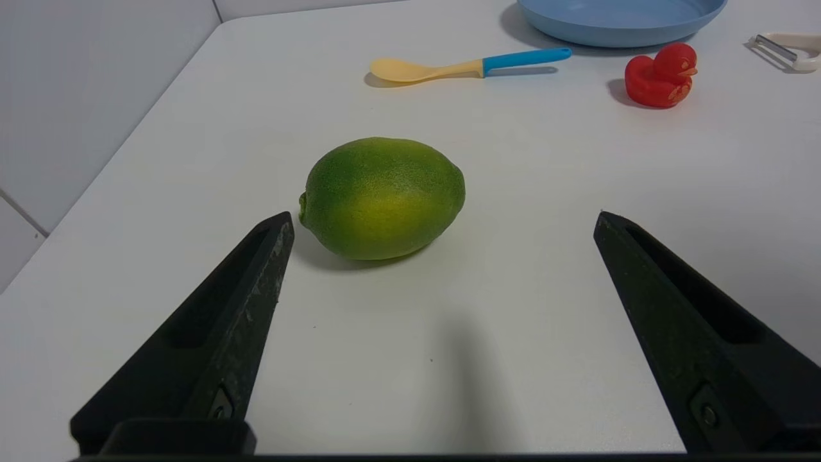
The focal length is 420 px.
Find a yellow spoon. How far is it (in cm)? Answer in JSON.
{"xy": [462, 67], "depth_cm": 37.3}
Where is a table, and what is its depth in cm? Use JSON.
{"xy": [545, 308], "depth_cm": 20.2}
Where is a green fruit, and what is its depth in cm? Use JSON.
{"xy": [383, 197], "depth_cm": 19.0}
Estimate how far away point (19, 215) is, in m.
0.254
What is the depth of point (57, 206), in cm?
28.2
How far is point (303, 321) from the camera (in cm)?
20.9
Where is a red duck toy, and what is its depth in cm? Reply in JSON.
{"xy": [661, 76], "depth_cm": 30.3}
